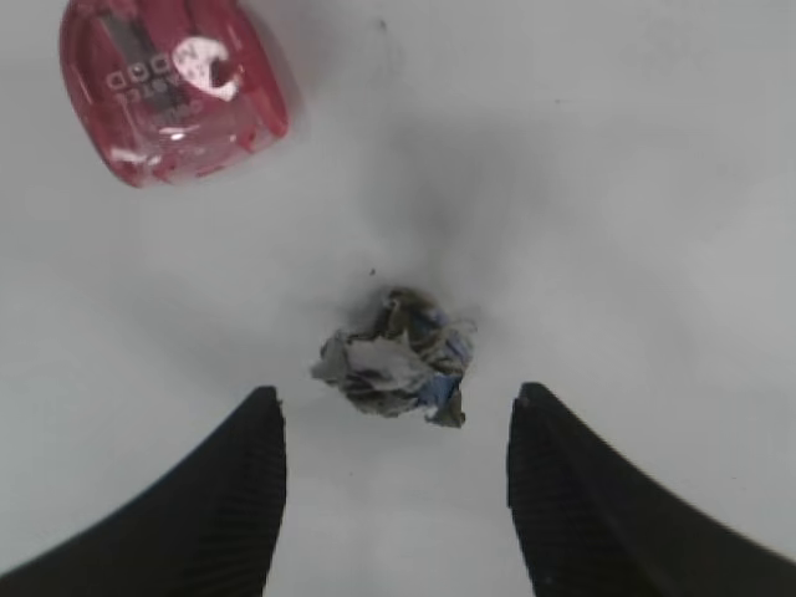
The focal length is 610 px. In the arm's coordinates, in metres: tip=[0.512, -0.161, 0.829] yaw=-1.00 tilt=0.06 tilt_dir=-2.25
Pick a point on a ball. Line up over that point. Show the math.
Ball: at (396, 363)
Going straight down, the gripper lands at: (392, 375)
Gap right in the image ~ 0.000 m
Gap up in the image ~ 0.004 m
Image right, in the arm's axes = (cos(yaw), sin(yaw)) = (cos(-1.00), sin(-1.00)) = (0.540, -0.841)
Image up, in the arm's axes = (-sin(yaw), cos(yaw)) = (0.841, 0.540)
Move = gap right * image right + gap up * image up = 0.000 * (0.540, -0.841) + 0.004 * (0.841, 0.540) = (0.003, 0.002) m
New position = tip + move = (0.512, -0.161) + (0.003, 0.002) = (0.515, -0.159) m
Length of the move = sqrt(0.003**2 + 0.002**2) = 0.004 m
Lined up already (within 0.02 m)? 0.004 < 0.02, so yes
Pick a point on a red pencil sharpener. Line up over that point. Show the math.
Red pencil sharpener: at (175, 87)
Going straight down, the gripper lands at: (392, 375)
Gap right in the image ~ -0.041 m
Gap up in the image ~ 0.056 m
Image right, in the arm's axes = (cos(yaw), sin(yaw)) = (cos(-1.00), sin(-1.00)) = (0.540, -0.841)
Image up, in the arm's axes = (-sin(yaw), cos(yaw)) = (0.841, 0.540)
Move = gap right * image right + gap up * image up = -0.041 * (0.540, -0.841) + 0.056 * (0.841, 0.540) = (0.025, 0.065) m
New position = tip + move = (0.512, -0.161) + (0.025, 0.065) = (0.537, -0.096) m
Length of the move = sqrt(0.025**2 + 0.065**2) = 0.070 m
Lined up already (within 0.02 m)? 0.070 >= 0.02, so no
